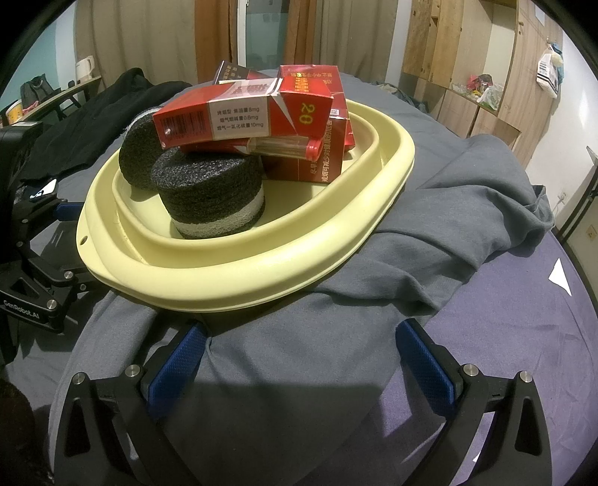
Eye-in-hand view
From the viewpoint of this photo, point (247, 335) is 0.111 metres away.
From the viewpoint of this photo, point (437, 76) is 1.083 metres away.
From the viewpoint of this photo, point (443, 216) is 0.136 metres away.
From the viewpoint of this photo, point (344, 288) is 0.119 metres away.
